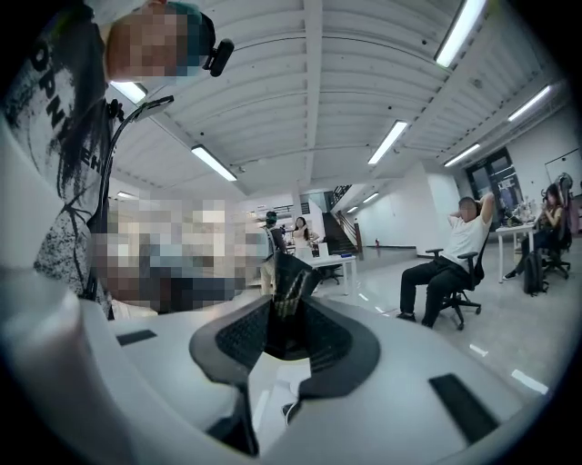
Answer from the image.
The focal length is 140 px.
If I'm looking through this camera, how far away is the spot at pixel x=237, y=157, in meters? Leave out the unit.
2.54
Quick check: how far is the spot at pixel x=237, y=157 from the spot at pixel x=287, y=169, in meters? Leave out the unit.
1.27
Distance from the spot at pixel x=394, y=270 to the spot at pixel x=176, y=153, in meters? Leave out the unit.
5.49
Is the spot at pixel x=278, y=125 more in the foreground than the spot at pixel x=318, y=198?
Yes.
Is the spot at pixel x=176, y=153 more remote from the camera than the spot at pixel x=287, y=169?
No.
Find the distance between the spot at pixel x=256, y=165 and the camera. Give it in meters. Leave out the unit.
2.93
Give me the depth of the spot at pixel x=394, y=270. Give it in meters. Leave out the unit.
2.93
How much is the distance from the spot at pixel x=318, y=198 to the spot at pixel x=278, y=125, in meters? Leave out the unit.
4.47
